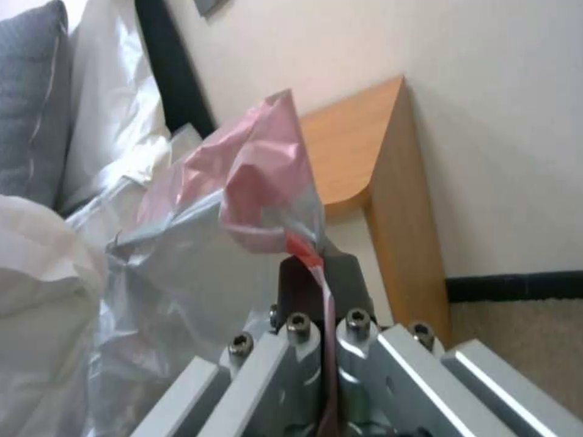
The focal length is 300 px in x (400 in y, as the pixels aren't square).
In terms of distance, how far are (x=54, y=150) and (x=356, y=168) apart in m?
0.583

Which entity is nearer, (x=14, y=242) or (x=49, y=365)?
(x=14, y=242)

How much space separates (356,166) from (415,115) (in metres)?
0.295

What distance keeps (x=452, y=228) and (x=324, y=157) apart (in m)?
0.391

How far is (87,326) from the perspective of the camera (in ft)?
1.405

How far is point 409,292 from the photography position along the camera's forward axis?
17.08 inches

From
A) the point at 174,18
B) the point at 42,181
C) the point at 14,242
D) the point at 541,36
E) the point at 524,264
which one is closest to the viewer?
the point at 14,242

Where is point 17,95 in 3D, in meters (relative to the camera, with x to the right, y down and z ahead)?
(-0.478, -0.162, 0.518)

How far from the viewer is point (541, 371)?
1.792 ft

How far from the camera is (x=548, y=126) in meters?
0.500

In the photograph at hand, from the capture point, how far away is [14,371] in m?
0.373

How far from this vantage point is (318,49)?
0.608 metres

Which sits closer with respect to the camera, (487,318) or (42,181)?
(42,181)

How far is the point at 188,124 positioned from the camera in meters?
0.747

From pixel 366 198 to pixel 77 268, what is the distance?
1.239 feet

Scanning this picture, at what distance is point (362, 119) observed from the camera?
1.585 feet

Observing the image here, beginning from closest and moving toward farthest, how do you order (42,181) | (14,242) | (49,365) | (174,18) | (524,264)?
(14,242) → (49,365) → (42,181) → (524,264) → (174,18)

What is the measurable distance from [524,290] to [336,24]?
22.92 inches

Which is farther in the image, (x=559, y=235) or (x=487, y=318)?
(x=487, y=318)

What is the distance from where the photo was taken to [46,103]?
0.546 meters

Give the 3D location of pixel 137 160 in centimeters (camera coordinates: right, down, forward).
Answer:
(-31.3, -8.9, 60.6)

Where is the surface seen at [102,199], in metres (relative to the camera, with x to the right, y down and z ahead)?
(-0.346, -0.026, 0.545)

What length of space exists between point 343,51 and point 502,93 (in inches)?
11.22
